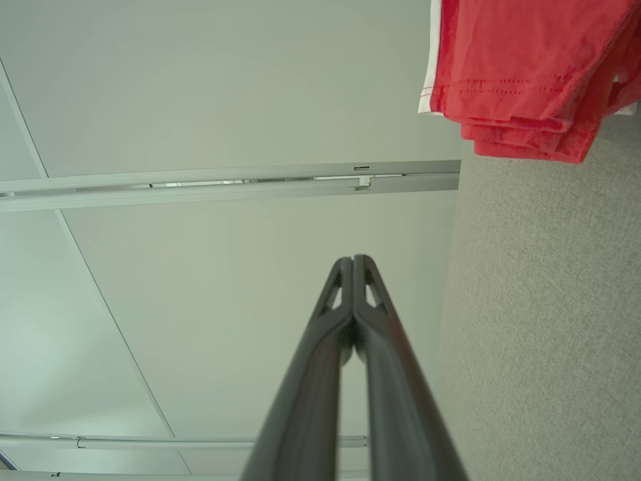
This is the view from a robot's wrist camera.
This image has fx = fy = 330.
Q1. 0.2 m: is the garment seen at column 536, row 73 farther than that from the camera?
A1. No

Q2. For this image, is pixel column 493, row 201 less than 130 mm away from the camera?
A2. No

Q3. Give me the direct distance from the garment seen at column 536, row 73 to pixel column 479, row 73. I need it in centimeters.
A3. Approx. 2.8 cm

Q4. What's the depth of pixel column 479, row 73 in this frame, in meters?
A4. Approx. 0.141 m

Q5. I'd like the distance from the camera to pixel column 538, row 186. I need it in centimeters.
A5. Approx. 19.6 cm

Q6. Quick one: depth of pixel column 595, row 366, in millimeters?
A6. Approx. 162 mm

